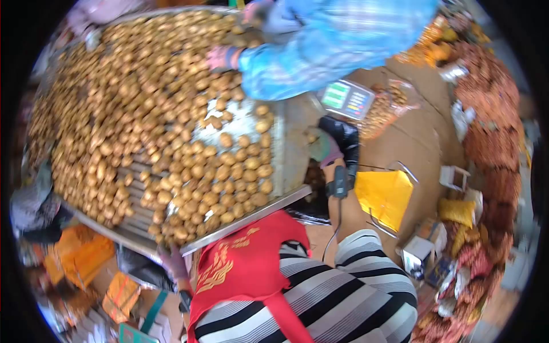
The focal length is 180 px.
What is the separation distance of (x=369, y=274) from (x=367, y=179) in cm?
92.6

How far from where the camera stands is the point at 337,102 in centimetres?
62.2

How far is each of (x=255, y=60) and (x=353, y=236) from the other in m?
0.423

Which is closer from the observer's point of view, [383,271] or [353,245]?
[383,271]

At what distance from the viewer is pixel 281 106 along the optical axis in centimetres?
54.0

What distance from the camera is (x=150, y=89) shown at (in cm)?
40.5

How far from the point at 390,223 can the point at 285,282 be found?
2.847 feet

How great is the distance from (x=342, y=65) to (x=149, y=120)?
0.556 metres

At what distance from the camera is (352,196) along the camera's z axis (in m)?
0.393

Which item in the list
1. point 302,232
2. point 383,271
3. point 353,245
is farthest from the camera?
point 302,232

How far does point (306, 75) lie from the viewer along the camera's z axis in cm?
28.9

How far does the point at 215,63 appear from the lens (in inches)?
16.01

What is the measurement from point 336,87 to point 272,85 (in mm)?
341

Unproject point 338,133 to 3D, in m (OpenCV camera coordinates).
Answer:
(0.282, -0.220, 0.750)

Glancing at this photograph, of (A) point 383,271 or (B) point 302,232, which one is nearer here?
(A) point 383,271

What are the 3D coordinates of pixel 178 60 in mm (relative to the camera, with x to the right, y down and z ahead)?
(-346, -425, 433)

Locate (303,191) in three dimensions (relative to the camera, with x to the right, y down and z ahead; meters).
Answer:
(0.081, 0.029, 0.547)

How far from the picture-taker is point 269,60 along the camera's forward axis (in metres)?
0.306

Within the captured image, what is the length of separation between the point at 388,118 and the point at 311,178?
0.644m

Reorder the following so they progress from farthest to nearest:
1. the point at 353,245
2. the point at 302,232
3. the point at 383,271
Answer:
the point at 302,232, the point at 353,245, the point at 383,271

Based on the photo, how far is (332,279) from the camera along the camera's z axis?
0.657ft

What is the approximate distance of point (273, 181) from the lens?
1.820ft
